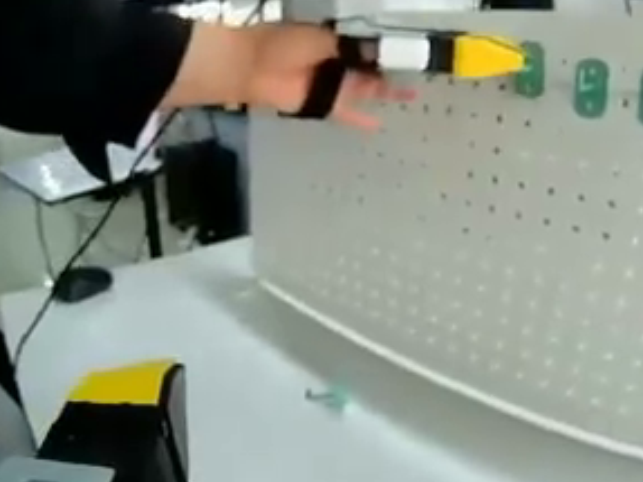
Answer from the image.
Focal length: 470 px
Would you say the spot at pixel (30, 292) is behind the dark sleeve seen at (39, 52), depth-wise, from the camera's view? Yep.
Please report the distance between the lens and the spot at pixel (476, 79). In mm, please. 363 millimeters.
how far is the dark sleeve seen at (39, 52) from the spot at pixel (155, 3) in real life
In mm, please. 537 millimeters.
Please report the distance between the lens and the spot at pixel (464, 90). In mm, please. 374 millimeters.
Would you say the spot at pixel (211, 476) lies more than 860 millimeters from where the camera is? Nope.
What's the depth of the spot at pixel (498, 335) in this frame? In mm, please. 414 millimeters.
